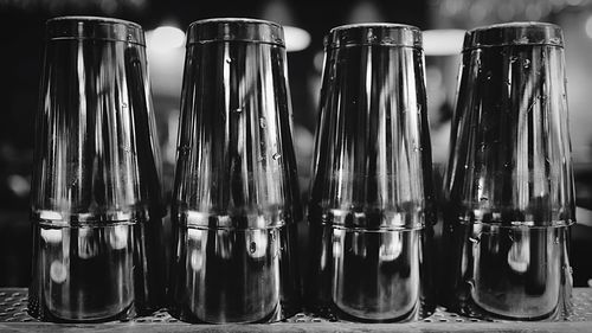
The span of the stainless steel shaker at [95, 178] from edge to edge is 8.6 centimetres.
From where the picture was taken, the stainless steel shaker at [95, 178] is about 58.4 centimetres away.
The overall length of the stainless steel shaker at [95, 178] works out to 20.5 centimetres.
